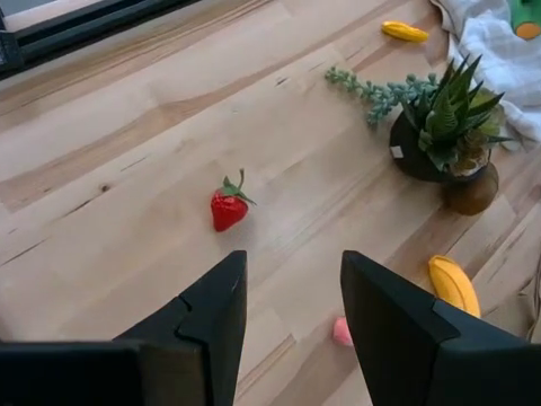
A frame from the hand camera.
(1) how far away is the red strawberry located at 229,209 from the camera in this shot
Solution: 0.304 m
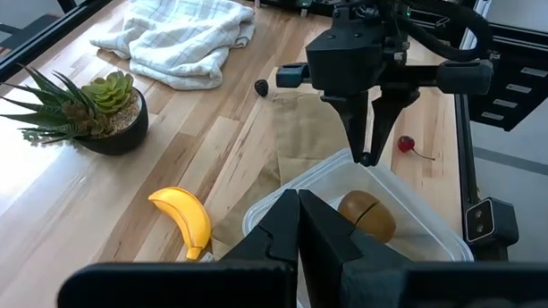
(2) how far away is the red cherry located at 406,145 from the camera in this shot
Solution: 0.419 m
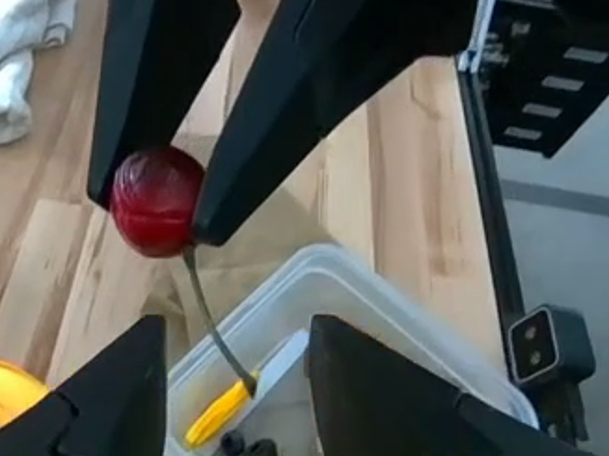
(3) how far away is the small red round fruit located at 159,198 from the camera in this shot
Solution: 0.117 m
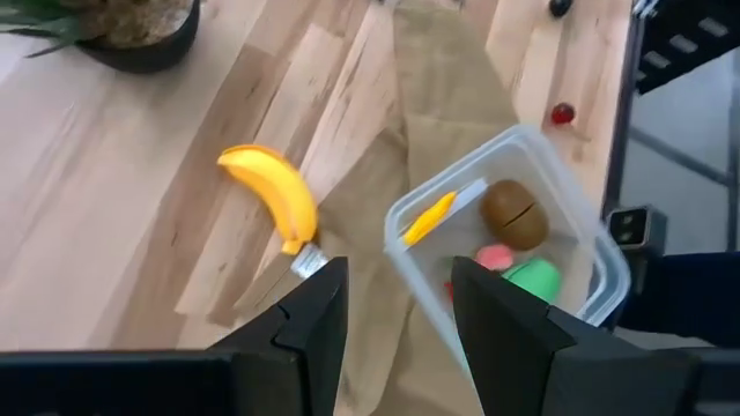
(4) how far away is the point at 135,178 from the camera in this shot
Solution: 0.287 m
